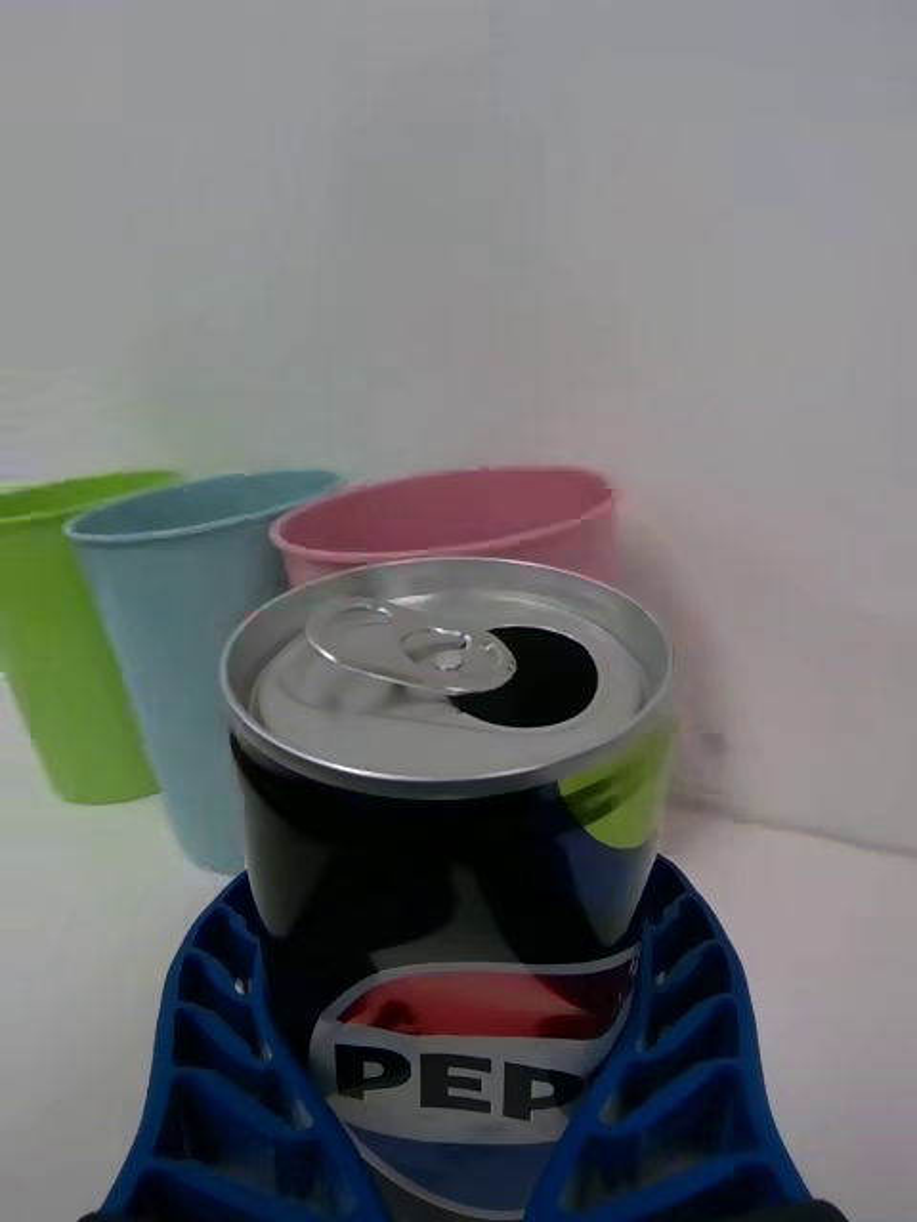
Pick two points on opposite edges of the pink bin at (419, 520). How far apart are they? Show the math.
Real size ≈ 16.0 cm
Edges: (272, 527), (614, 523)
Size in the image = sqrt((614 - 272)^2 + (527 - 523)^2) = 342 px
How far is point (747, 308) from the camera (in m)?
0.352
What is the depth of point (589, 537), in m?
0.312
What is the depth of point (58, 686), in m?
0.519
